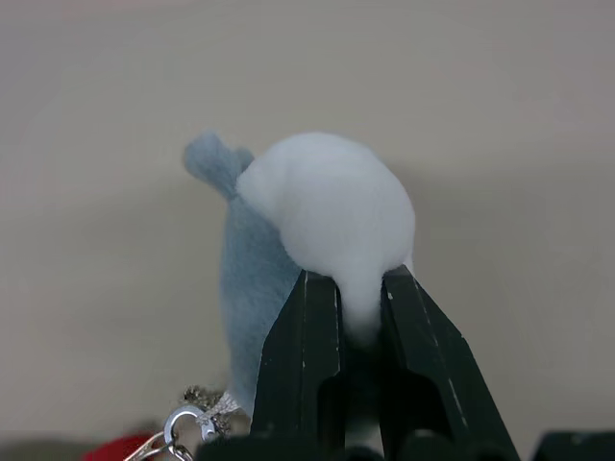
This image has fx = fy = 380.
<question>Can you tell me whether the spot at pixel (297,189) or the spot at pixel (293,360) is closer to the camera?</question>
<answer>The spot at pixel (293,360).</answer>
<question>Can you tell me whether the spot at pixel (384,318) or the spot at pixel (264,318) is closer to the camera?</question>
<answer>The spot at pixel (384,318).</answer>
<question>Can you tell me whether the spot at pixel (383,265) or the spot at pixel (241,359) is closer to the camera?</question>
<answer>The spot at pixel (383,265).</answer>
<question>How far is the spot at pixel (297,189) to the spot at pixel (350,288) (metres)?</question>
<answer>0.025 m.</answer>
